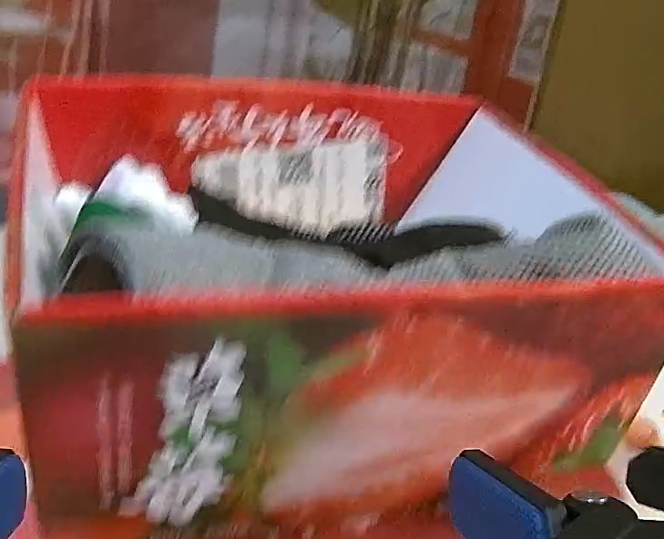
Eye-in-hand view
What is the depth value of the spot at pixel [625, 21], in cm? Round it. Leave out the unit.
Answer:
70
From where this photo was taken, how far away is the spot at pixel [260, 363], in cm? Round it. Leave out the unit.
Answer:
22
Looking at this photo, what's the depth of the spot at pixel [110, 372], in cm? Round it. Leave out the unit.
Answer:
20
